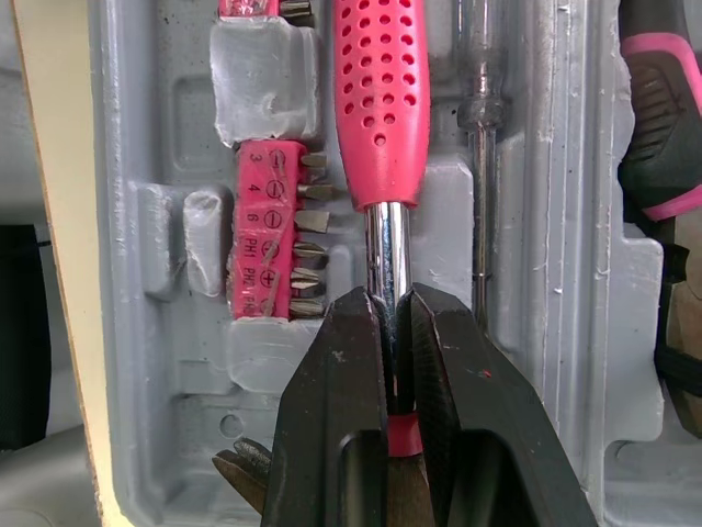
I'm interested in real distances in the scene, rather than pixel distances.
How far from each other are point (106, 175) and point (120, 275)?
0.026m

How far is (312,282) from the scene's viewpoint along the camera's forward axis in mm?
115

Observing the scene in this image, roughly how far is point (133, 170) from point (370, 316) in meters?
0.075

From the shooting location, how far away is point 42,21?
12.6 cm

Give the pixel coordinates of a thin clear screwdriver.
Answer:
[478,110]

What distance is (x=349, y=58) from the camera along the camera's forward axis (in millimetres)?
97

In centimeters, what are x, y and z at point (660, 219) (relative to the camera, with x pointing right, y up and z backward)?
(7.2, 1.0, -10.1)

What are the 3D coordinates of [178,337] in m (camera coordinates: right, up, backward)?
(-0.051, -0.021, -0.123)

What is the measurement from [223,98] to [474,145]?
0.065m

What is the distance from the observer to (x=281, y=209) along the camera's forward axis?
0.361ft

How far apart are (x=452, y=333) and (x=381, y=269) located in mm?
27

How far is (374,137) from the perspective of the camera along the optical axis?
0.095m

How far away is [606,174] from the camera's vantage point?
100 millimetres

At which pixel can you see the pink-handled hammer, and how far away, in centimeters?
[378,99], 9.4 centimeters

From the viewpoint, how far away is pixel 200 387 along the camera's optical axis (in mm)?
124

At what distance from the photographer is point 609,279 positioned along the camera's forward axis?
0.101 metres
